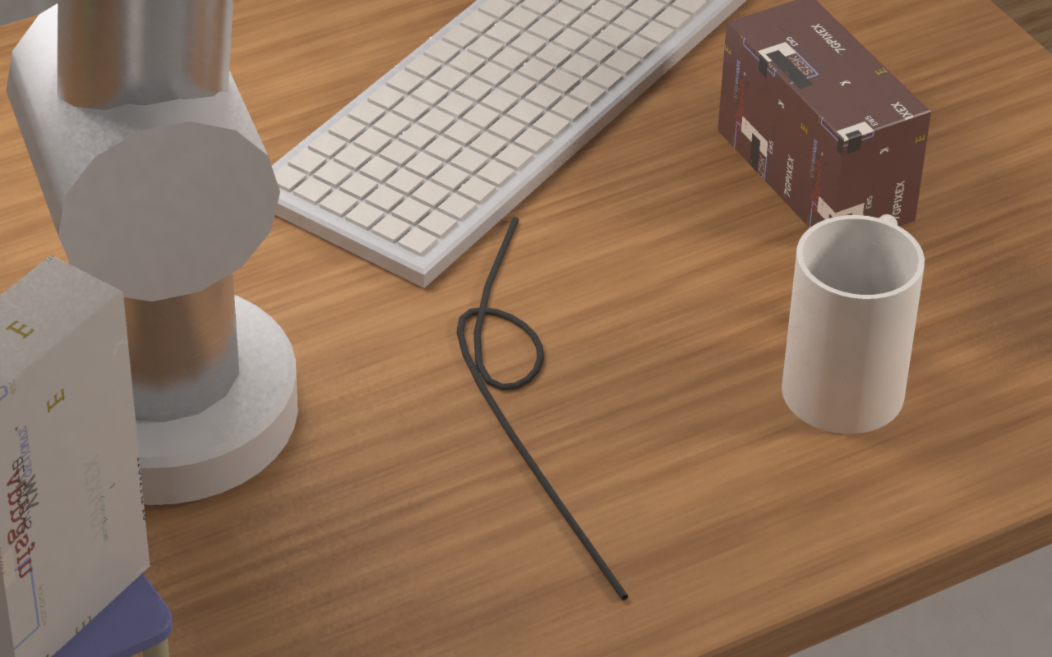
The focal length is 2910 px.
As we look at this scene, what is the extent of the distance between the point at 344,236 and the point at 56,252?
6.52 inches

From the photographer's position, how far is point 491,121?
1.738m

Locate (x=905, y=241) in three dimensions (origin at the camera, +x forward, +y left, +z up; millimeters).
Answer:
(1544, -201, 46)

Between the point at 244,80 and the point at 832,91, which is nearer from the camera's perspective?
the point at 832,91

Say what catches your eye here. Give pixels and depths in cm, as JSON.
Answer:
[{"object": "box", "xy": [821, 116], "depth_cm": 164.1}]

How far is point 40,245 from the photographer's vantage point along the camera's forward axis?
5.481ft

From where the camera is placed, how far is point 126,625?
1.326 metres

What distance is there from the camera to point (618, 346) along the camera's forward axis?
1618 millimetres

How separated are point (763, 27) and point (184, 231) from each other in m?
0.439

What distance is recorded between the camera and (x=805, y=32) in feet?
5.573

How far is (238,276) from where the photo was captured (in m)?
1.655

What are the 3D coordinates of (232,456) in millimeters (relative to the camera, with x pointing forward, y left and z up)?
(1510, 152, -66)

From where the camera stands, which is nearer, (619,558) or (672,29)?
(619,558)

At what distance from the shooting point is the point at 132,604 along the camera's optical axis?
4.380 ft

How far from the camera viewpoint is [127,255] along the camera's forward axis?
55.52 inches

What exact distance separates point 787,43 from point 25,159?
17.92 inches

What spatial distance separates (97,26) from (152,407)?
0.785ft

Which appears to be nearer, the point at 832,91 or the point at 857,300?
the point at 857,300
